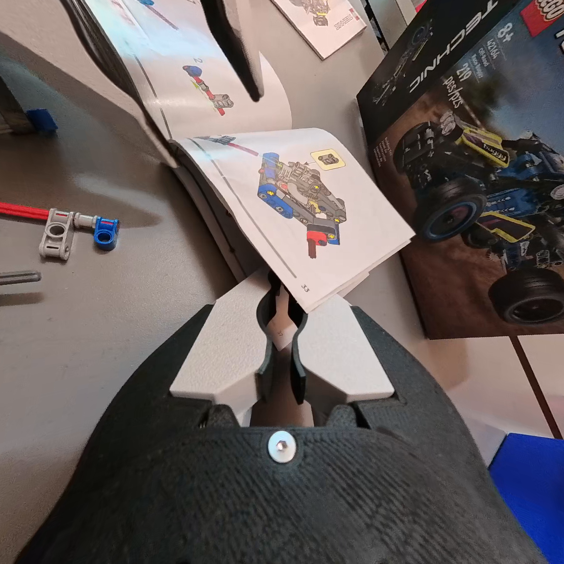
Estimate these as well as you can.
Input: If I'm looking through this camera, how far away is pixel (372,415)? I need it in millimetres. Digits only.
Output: 59
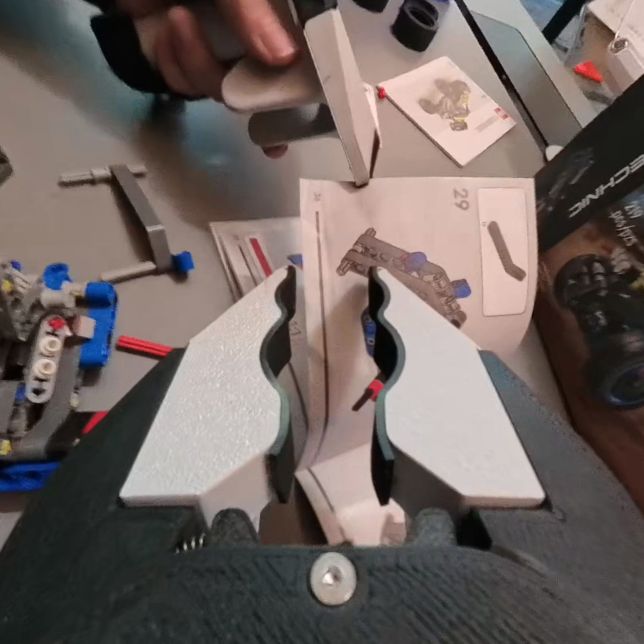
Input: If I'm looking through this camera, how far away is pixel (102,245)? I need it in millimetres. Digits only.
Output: 189
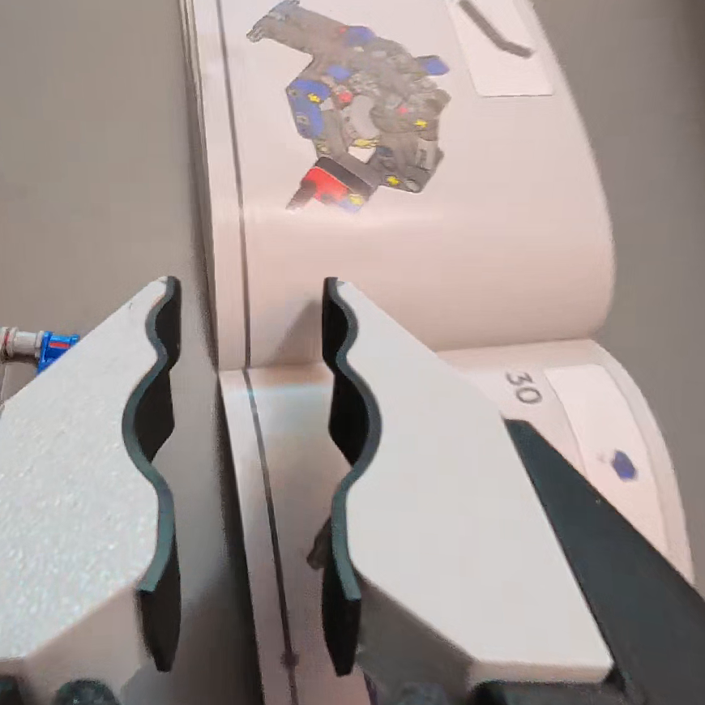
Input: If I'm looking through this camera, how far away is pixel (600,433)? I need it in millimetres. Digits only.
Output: 170
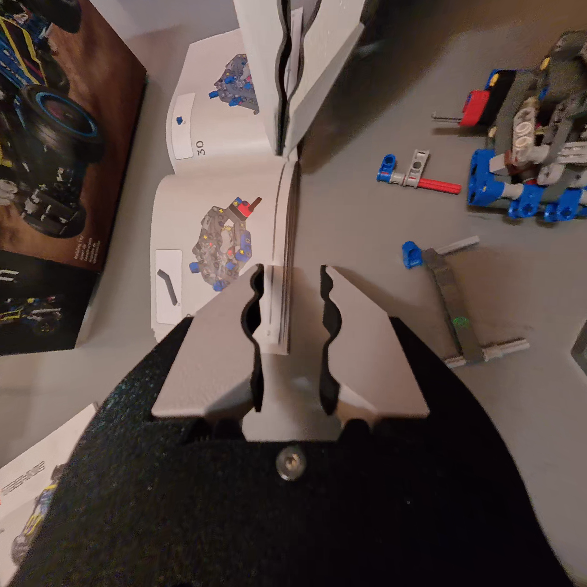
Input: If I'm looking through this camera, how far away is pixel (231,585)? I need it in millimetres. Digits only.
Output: 37
